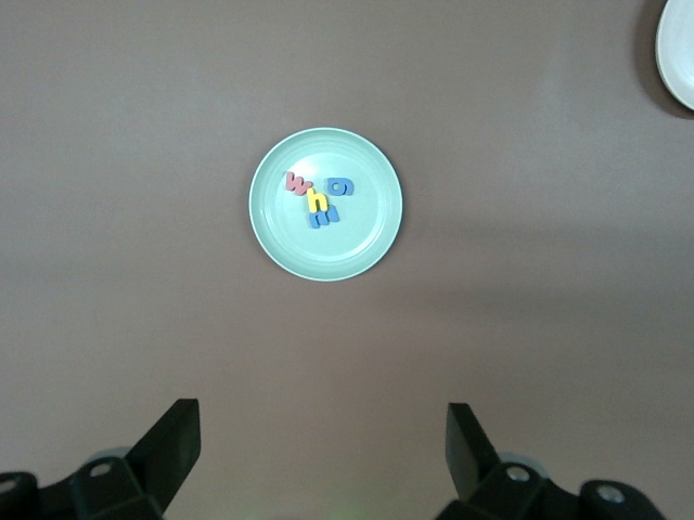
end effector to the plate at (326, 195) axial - 16 inches
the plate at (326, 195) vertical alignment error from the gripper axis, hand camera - Up 5 inches
